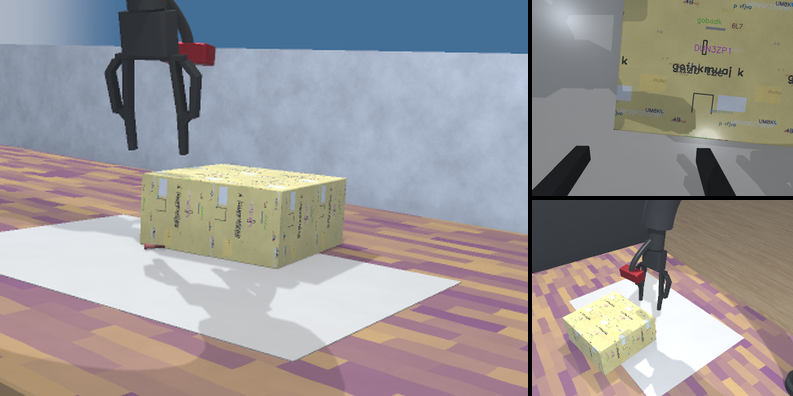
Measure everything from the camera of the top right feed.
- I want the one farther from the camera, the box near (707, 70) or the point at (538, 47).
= point at (538, 47)
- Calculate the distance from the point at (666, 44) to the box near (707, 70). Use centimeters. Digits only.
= 3.3
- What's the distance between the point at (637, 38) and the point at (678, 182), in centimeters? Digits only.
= 17.8
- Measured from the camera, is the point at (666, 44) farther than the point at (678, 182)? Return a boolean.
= false
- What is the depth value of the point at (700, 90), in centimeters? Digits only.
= 12.6
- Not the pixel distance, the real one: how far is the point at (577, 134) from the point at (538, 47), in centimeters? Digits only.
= 11.1
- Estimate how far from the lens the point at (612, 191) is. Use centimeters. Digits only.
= 22.1
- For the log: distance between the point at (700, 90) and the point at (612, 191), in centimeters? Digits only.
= 17.7
